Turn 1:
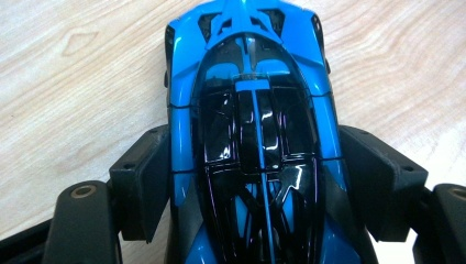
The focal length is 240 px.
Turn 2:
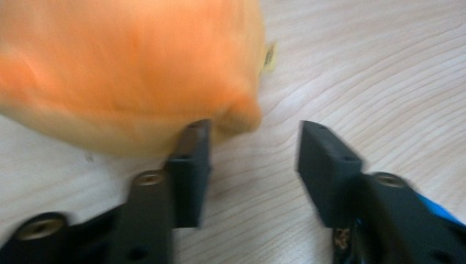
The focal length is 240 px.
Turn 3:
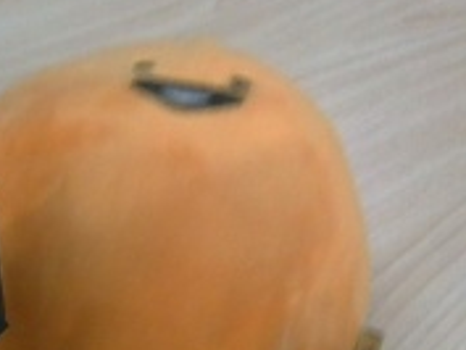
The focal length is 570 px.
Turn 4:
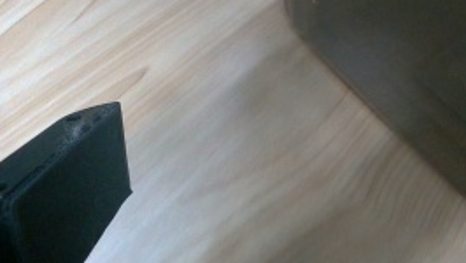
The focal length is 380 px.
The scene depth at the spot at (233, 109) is 16.2 cm.
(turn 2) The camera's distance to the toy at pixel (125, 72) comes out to 9.1 cm.
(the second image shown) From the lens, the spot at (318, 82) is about 18.6 cm away.
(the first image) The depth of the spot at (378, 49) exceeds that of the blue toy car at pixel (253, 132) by 4.8 cm.
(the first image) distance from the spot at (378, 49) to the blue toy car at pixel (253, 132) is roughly 9.6 cm
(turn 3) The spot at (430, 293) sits 22.4 cm from the camera.
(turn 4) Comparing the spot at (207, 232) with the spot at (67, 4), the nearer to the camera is the spot at (207, 232).
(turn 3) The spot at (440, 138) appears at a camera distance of 26.9 cm.
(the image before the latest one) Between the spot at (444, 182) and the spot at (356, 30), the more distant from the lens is the spot at (356, 30).
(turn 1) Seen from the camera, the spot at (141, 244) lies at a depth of 9.6 cm.
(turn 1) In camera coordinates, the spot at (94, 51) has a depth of 12.7 cm.
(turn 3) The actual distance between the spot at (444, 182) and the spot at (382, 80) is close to 6.3 cm.
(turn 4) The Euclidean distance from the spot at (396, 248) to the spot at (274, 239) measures 4.5 cm.
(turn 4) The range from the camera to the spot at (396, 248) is 13.5 cm.
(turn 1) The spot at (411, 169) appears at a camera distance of 6.3 cm.
